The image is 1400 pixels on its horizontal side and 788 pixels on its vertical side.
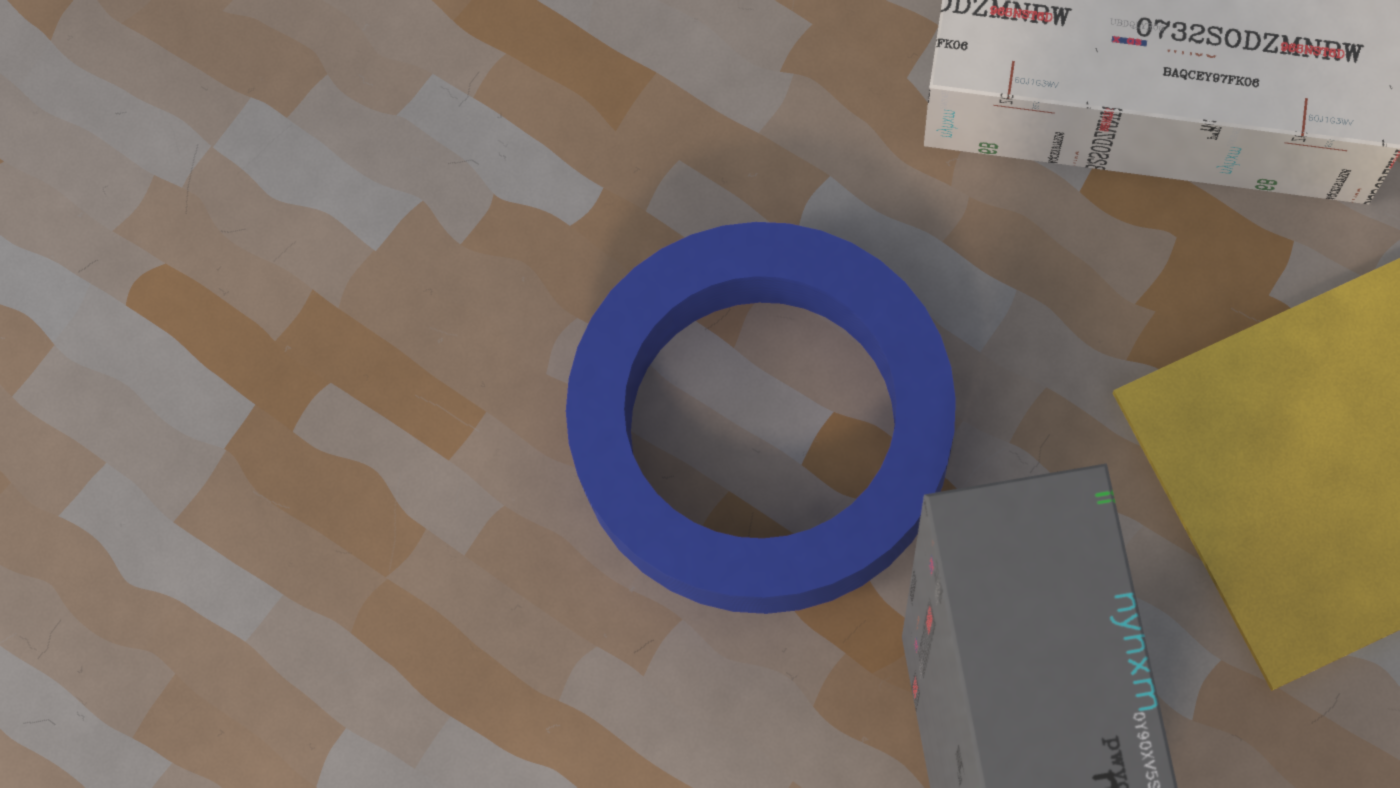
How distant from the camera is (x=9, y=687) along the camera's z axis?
2.248ft

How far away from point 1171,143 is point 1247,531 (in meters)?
0.112

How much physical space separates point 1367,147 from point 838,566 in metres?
0.186

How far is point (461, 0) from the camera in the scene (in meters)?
0.737

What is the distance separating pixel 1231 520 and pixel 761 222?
157mm

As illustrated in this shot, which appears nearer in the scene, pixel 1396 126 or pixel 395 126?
pixel 1396 126

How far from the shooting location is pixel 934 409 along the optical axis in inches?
26.32

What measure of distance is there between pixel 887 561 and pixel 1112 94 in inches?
5.68

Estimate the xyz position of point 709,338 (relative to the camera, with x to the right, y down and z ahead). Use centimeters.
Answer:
(0.3, -1.6, 70.3)

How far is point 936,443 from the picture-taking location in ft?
2.184

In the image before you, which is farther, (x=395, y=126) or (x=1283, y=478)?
(x=395, y=126)

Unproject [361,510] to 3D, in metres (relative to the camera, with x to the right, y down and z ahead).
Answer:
(-0.098, 0.034, 0.694)

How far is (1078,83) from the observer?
2.199ft

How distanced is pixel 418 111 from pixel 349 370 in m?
0.083

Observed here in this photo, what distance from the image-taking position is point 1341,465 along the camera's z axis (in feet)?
2.228

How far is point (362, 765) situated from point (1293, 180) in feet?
1.029

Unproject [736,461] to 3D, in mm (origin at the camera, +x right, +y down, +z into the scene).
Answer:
(10, 19, 692)

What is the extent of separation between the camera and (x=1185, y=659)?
2.197 feet

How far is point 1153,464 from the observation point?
68.2 cm

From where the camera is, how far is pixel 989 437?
27.17 inches
